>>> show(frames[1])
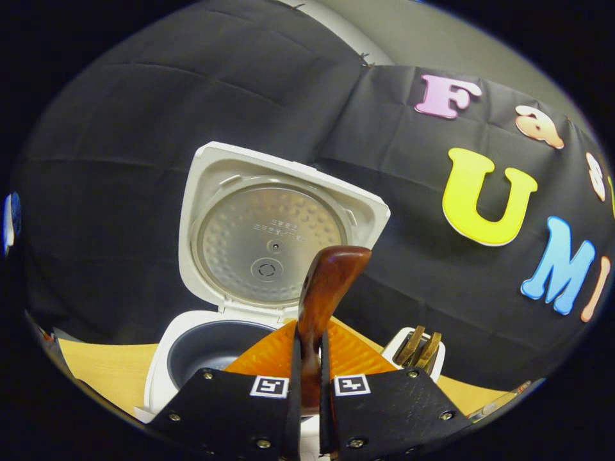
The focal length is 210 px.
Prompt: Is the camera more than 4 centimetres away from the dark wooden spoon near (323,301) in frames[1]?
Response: yes

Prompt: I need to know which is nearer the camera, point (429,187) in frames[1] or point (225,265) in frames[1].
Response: point (225,265) in frames[1]

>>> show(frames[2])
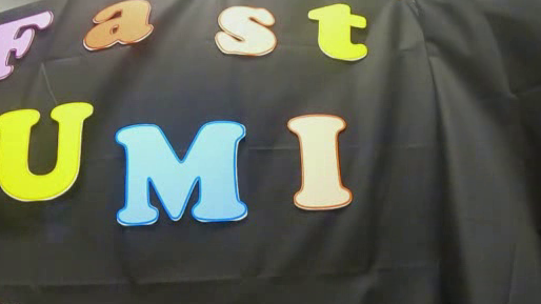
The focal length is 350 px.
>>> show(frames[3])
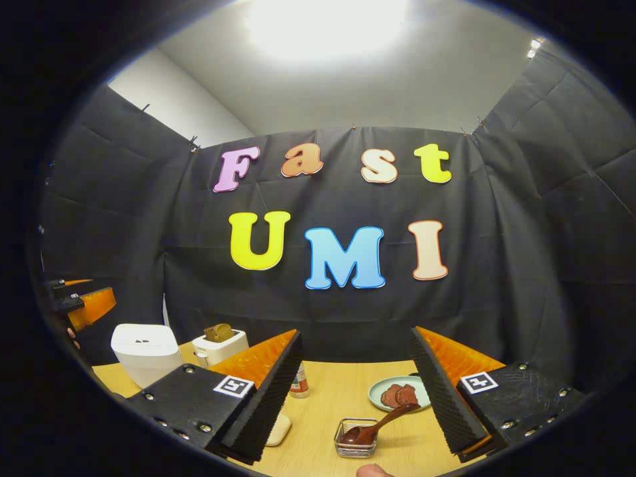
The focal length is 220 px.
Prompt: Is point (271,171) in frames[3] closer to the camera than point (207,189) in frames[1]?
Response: no

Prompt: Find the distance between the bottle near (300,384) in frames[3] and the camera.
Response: approx. 45.3 centimetres

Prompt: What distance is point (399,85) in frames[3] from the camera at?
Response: approx. 143.4 centimetres

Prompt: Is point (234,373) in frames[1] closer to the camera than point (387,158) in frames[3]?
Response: yes

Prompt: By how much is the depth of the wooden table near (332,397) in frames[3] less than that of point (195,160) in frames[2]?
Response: 43.3 centimetres

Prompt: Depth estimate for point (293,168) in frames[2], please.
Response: approx. 90.3 centimetres

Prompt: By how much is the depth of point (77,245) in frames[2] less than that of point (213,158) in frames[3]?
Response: 42.1 centimetres

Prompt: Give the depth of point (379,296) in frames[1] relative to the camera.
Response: approx. 66.8 centimetres

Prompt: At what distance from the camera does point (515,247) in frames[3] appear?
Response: approx. 61.8 centimetres

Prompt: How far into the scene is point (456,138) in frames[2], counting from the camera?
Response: approx. 89.7 centimetres

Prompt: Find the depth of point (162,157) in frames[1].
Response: approx. 60.5 centimetres

